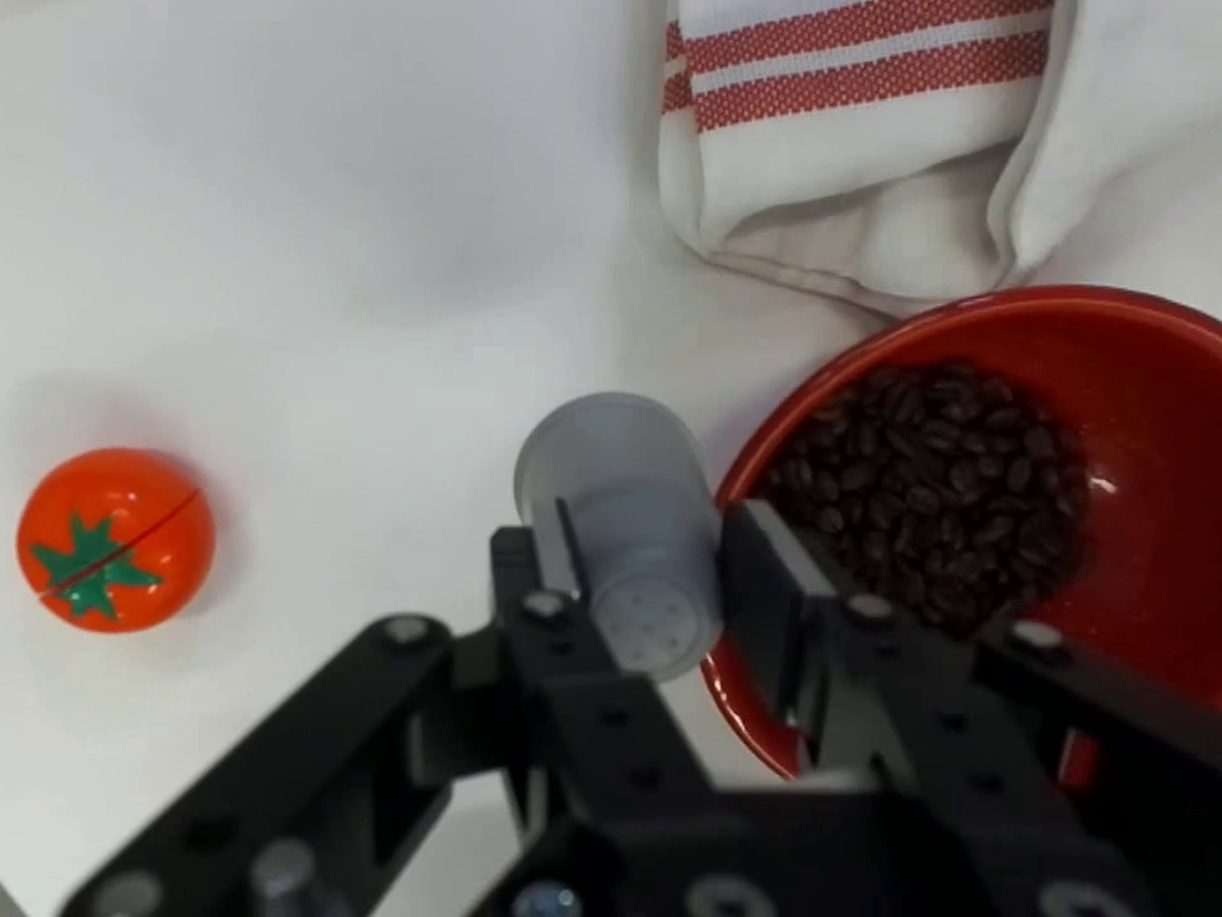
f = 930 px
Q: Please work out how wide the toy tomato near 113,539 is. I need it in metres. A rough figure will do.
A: 0.06 metres wide.
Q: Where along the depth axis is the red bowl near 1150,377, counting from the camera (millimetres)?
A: That's 248 millimetres.
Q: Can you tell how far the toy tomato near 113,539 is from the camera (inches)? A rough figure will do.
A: About 11 inches.
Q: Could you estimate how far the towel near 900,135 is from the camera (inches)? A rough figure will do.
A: Estimated at 9 inches.
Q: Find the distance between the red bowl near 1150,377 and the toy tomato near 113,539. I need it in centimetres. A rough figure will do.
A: They're about 29 centimetres apart.
